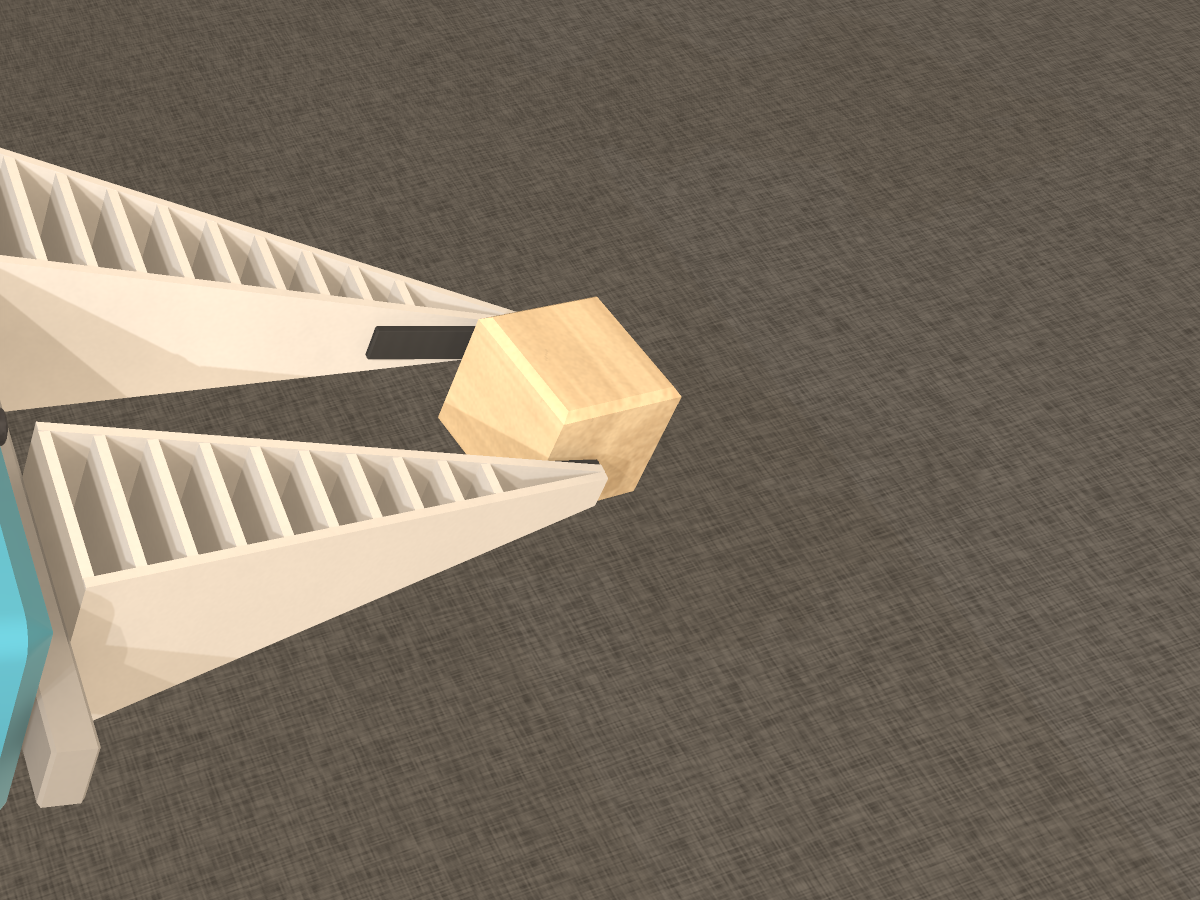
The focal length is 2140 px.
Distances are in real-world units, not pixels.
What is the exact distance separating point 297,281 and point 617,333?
51mm

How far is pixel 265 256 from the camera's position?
0.328 metres

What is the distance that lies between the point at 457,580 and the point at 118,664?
108.4cm

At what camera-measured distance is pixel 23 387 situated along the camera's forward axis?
0.316 meters

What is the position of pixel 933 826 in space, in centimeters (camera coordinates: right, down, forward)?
(18.8, 21.2, 120.3)

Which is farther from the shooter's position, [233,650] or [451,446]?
[451,446]

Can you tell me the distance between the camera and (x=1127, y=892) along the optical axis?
1.166 meters

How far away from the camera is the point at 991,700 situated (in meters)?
1.275

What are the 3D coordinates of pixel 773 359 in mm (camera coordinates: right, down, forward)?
(124, -65, 1527)

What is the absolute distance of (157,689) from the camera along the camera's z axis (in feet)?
0.946

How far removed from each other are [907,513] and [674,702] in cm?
22.8

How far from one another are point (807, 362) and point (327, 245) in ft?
1.276

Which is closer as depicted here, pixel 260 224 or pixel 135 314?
pixel 135 314

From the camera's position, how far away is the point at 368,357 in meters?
0.338

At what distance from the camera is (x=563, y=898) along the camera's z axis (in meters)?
1.169

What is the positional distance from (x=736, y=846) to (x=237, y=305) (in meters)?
0.916

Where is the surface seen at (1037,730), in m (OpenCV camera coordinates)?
(0.257, 0.165, 1.256)

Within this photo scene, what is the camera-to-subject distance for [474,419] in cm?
33.9

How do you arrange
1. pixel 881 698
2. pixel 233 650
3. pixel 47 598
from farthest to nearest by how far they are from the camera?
1. pixel 881 698
2. pixel 233 650
3. pixel 47 598

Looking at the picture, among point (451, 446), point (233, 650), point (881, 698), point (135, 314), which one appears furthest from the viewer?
point (451, 446)

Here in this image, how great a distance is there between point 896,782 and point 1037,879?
0.325 ft

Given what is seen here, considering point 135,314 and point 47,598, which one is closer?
point 47,598

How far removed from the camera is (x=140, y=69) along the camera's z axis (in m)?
1.848
